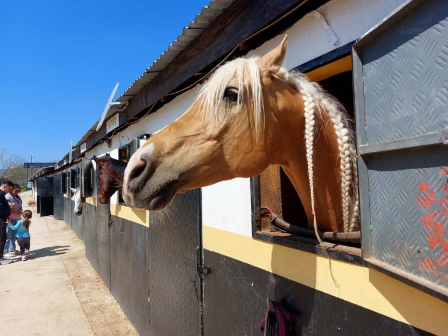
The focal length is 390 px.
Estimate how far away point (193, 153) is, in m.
1.171
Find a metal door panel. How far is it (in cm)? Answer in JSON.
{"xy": [104, 241], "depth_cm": 435.6}
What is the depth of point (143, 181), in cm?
115.8
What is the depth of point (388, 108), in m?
0.897
